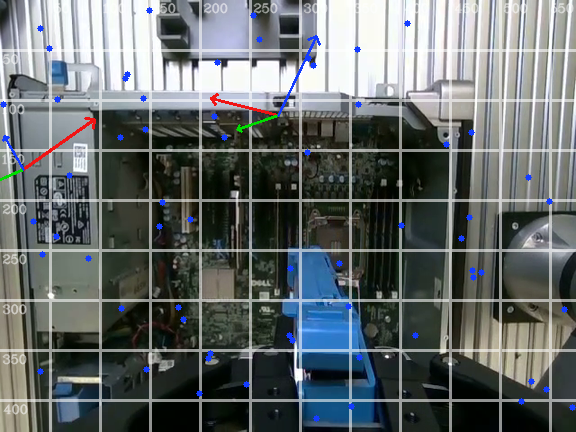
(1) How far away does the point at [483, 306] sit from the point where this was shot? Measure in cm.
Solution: 52.3 cm
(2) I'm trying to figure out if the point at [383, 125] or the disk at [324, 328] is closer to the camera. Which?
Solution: The disk at [324, 328]
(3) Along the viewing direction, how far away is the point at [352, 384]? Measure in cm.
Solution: 10.3 cm
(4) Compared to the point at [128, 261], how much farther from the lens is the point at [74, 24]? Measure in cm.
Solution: 7.5 cm
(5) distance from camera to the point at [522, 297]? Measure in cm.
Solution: 48.7 cm
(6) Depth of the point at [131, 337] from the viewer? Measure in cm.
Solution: 44.1 cm
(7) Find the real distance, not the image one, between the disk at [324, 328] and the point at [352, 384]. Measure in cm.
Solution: 1.9 cm
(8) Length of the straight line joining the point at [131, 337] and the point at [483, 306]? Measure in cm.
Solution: 49.1 cm
